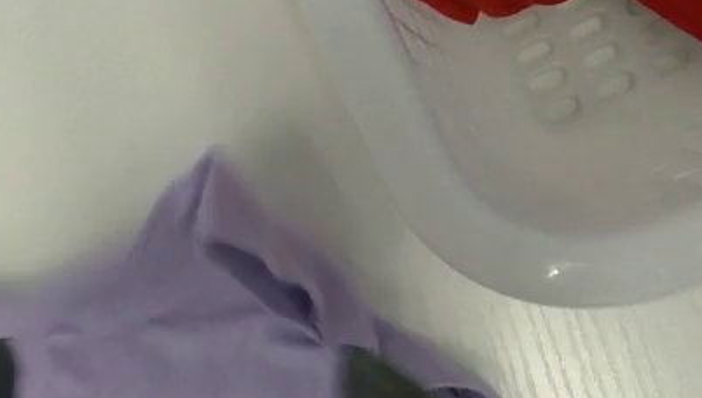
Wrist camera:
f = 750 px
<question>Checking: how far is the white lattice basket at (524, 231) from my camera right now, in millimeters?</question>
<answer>Approx. 149mm.</answer>
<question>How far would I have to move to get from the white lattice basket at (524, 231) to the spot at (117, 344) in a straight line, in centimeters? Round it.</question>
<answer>Approx. 17cm.</answer>
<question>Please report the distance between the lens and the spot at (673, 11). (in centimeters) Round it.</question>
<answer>Approx. 23cm.</answer>
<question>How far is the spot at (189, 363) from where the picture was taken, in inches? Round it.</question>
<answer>Approx. 10in.</answer>
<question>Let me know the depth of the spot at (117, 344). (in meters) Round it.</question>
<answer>Approx. 0.26m.</answer>
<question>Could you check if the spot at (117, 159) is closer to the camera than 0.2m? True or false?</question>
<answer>False.</answer>
